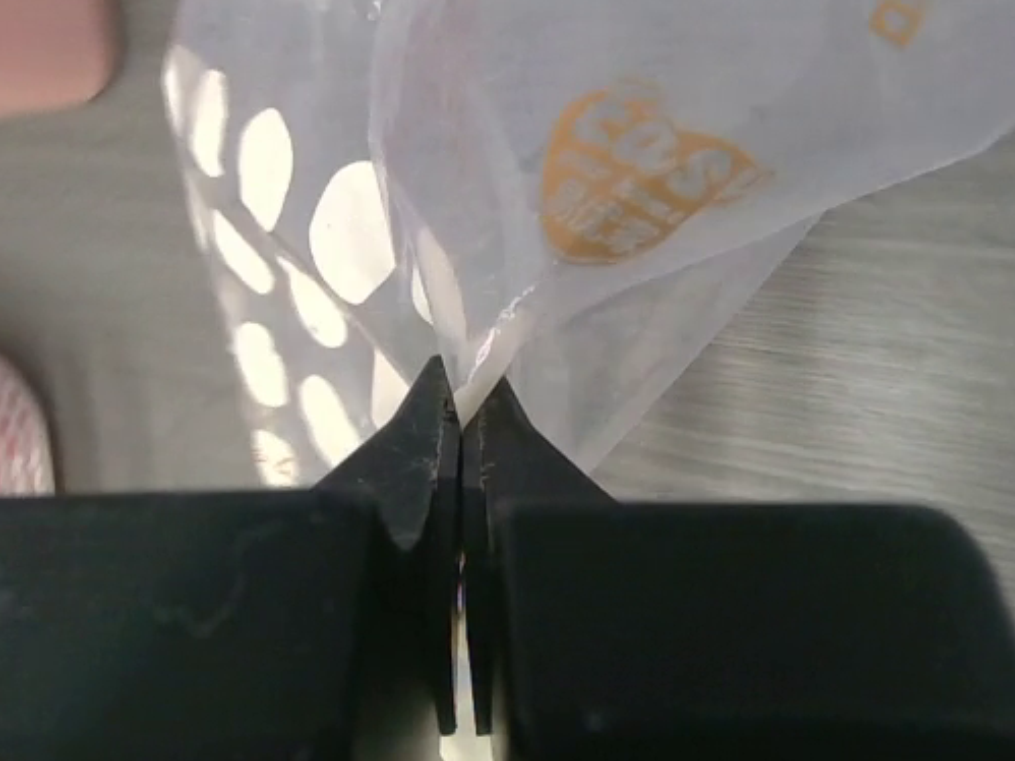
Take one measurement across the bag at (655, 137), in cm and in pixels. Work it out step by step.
Actual size ≈ 30.7 cm
Edges: (182, 137), (997, 137)
Size in pixels = 997 - 182 = 815 px
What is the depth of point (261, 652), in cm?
3.1
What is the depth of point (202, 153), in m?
0.348
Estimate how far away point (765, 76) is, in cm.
23.3
